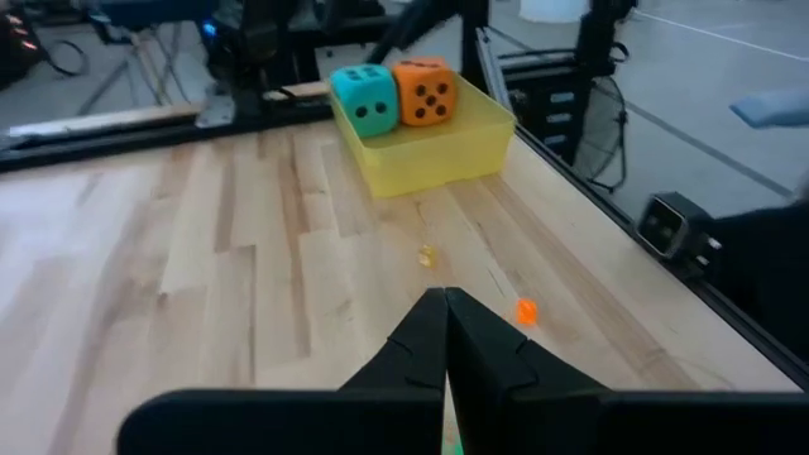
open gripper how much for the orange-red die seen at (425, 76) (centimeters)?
It's about 8 centimeters across.
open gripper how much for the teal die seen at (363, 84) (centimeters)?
It's about 8 centimeters across.
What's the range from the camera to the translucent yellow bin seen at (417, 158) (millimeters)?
I'd say 454 millimeters.
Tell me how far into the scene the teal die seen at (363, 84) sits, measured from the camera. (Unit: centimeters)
It's 55 centimeters away.
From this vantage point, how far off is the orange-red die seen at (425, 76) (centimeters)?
The camera is 57 centimeters from the orange-red die seen at (425, 76).
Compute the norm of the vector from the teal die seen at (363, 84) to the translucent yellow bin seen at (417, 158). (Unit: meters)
That's roughly 0.17 meters.
